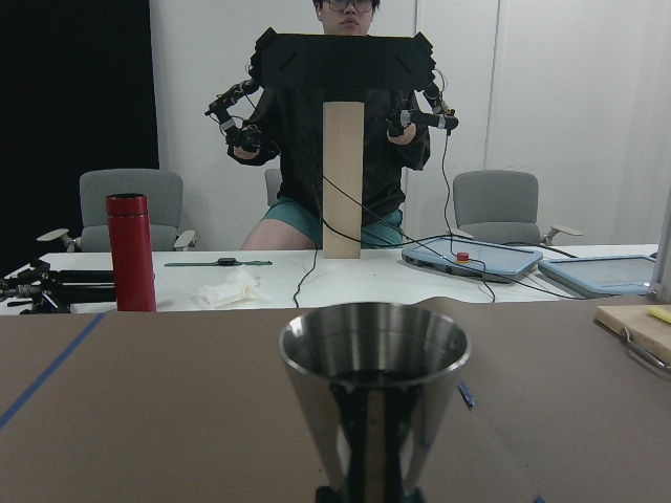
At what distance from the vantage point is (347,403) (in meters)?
0.177

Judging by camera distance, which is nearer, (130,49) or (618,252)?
(618,252)

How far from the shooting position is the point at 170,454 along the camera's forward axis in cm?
37.4

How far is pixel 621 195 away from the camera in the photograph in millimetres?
2769

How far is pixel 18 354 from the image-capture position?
524 millimetres

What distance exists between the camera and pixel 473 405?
44.3 cm

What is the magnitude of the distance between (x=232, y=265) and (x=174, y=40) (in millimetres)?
1503

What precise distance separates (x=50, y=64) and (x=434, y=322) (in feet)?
7.793

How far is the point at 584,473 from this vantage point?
1.176ft

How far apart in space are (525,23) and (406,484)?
2.740 m

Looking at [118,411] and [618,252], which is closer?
[118,411]

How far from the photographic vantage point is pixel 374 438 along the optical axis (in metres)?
0.179

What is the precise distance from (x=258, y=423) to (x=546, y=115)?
2630 mm

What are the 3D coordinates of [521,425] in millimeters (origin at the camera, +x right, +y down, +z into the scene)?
(157, 146, 412)

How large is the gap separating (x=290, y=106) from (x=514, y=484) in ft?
4.420

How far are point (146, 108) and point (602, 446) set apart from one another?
2.239 m

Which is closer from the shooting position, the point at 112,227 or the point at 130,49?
the point at 112,227

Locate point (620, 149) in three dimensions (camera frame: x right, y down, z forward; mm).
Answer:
(1575, -583, 2697)

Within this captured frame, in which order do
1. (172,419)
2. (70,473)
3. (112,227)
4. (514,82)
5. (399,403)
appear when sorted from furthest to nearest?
(514,82) → (112,227) → (172,419) → (70,473) → (399,403)

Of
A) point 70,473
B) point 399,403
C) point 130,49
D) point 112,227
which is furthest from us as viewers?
point 130,49

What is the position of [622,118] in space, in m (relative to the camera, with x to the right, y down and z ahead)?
(1.561, -0.739, 2.652)

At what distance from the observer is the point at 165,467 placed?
35.9cm

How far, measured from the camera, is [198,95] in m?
2.292
